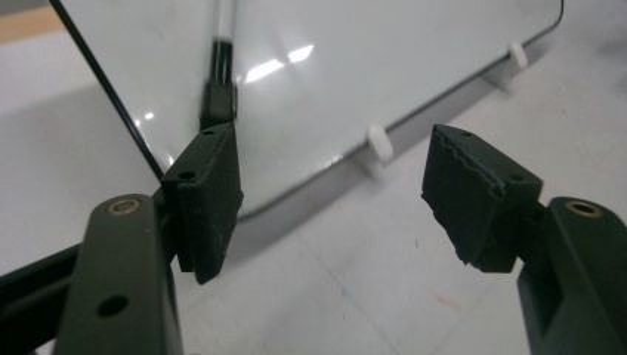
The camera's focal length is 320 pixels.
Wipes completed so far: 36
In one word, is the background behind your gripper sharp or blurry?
Blurry

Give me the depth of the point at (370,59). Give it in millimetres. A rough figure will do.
Maybe 199 millimetres.

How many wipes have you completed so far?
I have completed 36 wipes so far.

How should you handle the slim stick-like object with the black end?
Close the gripper gently around its middle and lift it without scraping the glossy surface.

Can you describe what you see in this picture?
My open black gripper is in front of a glossy white panel with small white pegs along its edge, and a black and light-coloured marker-like object lies against the panel.

